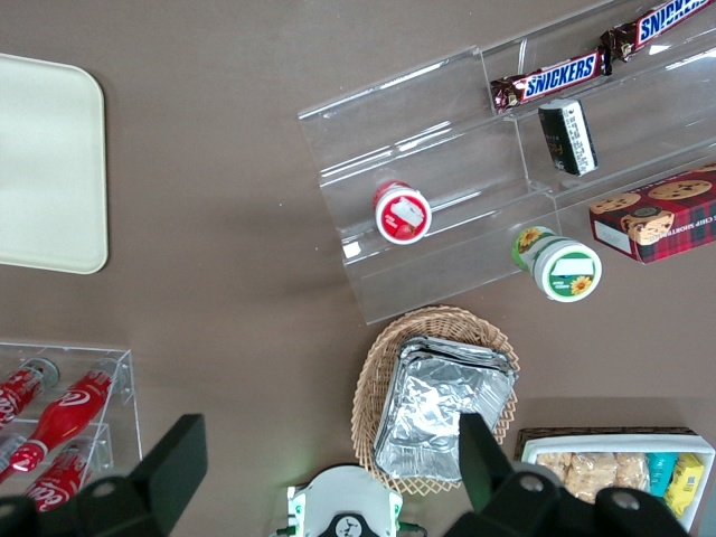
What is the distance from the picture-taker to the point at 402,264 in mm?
540

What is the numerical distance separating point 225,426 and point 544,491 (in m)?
0.654

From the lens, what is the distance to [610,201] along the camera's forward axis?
0.470 metres

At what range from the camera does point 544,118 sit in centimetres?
46.4

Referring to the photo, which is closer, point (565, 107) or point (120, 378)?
point (565, 107)

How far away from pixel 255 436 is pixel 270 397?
72 millimetres

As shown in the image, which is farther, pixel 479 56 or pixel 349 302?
pixel 349 302

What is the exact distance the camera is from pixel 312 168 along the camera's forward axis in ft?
1.833

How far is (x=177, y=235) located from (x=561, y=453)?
2.098 ft

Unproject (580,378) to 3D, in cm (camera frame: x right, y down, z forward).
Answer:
(32.5, 17.2, 67.5)

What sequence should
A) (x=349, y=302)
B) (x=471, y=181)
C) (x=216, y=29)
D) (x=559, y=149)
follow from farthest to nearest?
1. (x=349, y=302)
2. (x=471, y=181)
3. (x=216, y=29)
4. (x=559, y=149)

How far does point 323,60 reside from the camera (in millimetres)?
519

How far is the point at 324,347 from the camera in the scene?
0.640m

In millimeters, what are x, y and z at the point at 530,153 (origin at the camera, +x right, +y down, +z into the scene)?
(211, -142, 566)

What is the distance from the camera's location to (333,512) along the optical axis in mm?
665

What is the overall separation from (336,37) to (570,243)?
346mm

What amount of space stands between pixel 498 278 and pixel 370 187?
0.198 metres

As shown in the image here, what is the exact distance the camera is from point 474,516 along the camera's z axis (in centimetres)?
9.0

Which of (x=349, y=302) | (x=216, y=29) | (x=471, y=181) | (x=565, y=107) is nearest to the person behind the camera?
(x=565, y=107)

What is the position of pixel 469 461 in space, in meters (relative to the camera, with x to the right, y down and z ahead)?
(0.029, 0.055, 0.126)

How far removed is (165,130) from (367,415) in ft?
1.512

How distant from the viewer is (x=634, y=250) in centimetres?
41.1

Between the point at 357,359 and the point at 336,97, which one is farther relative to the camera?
the point at 357,359
